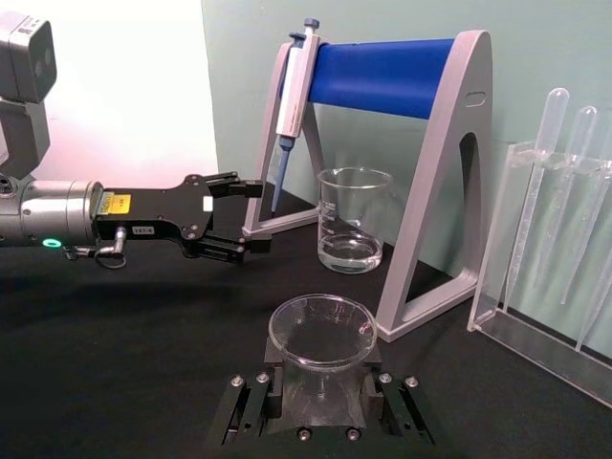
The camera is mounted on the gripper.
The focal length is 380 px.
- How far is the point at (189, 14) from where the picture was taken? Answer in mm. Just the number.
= 881
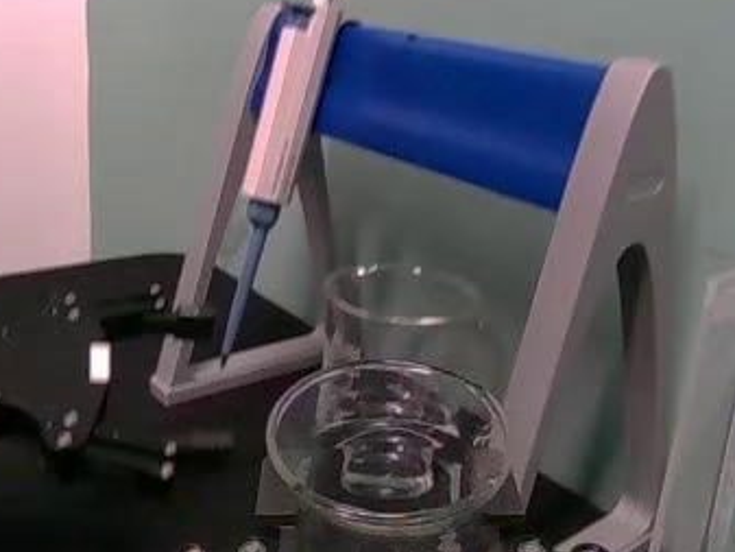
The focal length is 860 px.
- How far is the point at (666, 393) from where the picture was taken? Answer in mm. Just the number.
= 461
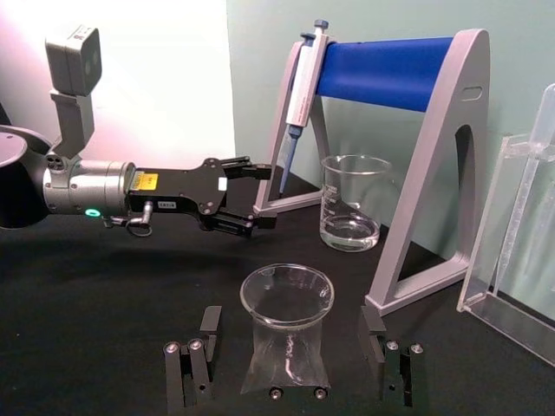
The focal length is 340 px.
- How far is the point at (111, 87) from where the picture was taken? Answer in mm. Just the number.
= 901
